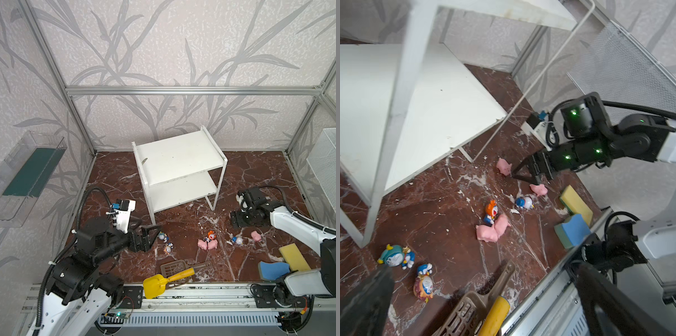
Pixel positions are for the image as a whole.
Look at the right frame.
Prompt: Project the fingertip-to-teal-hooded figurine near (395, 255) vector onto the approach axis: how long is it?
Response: 13.8 centimeters.

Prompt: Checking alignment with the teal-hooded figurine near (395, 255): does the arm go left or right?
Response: Left.

